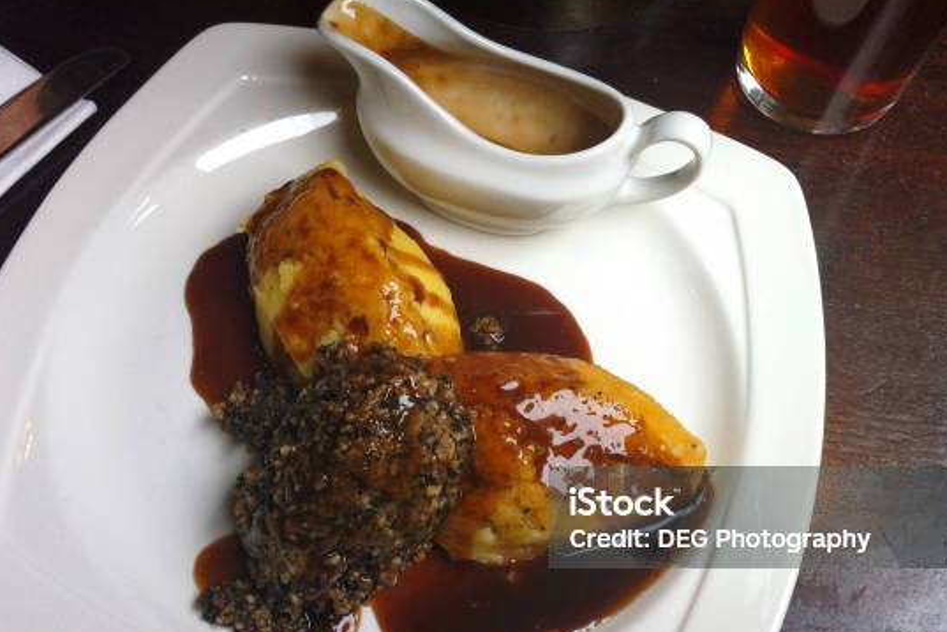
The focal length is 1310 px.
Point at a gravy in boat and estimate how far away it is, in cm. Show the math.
Position in the image: (480, 89)
Endpoints: (328, 15), (600, 142)
Size in the image = sqrt((600 - 328)^2 + (142 - 15)^2) = 300 px
True size: about 10.1 cm
Distance from the camera = focal length * true size / size in the image = 1310 * 10.1 / 300 = 44.1 cm
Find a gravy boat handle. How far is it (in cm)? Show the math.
Position in the image: (662, 135)
Endpoints: (628, 202), (697, 117)
Size in the image = sqrt((697 - 628)^2 + (202 - 117)^2) = 109 px
True size: about 3.5 cm
Distance from the camera = focal length * true size / size in the image = 1310 * 3.5 / 109 = 42.1 cm
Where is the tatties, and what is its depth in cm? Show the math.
Position in the image: (343, 276)
Endpoints: (251, 218), (461, 350)
Size in the image = sqrt((461 - 251)^2 + (350 - 218)^2) = 248 px
True size: about 7.5 cm
Distance from the camera = focal length * true size / size in the image = 1310 * 7.5 / 248 = 39.6 cm
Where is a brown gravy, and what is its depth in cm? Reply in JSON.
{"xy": [436, 583], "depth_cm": 37.6}
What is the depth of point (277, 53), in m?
0.461
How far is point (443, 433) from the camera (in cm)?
35.2
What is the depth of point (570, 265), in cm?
44.4
